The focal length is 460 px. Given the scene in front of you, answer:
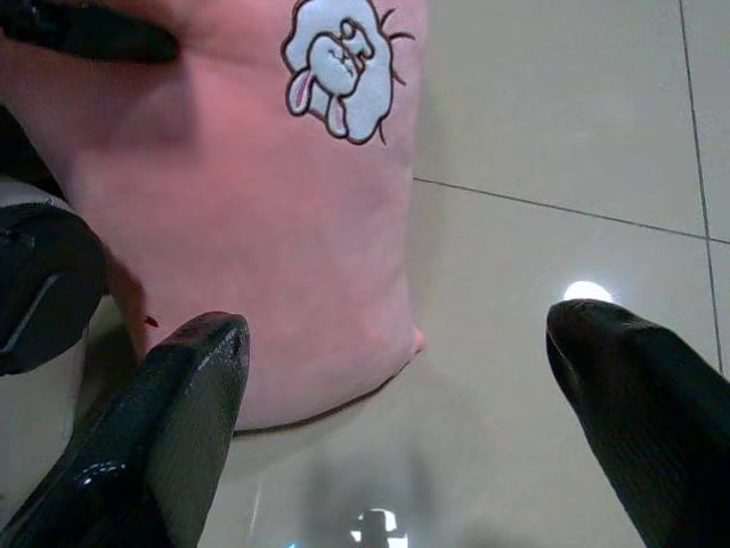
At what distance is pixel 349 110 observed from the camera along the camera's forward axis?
0.265 m

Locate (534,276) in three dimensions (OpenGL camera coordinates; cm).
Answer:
(19.0, -0.5, -51.1)

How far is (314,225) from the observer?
29.6cm

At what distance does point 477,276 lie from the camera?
512 millimetres

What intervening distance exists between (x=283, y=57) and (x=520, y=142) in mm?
461

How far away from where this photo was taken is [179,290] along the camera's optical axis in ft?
0.991

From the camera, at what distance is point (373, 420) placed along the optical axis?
0.436 meters

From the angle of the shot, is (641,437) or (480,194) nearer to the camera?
(641,437)

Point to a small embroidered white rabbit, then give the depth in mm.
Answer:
(340, 65), 250 mm

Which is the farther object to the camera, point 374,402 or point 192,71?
point 374,402

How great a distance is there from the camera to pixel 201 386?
7.4 cm

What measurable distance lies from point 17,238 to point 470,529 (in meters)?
0.387

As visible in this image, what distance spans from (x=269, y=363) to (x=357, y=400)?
12.3cm

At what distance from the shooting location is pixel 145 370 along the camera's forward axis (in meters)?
0.071

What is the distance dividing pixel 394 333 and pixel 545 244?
0.237m

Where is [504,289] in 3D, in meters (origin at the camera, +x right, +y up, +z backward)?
(0.155, -0.019, -0.503)

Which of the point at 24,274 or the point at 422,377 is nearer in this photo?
the point at 24,274

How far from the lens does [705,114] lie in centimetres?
63.4
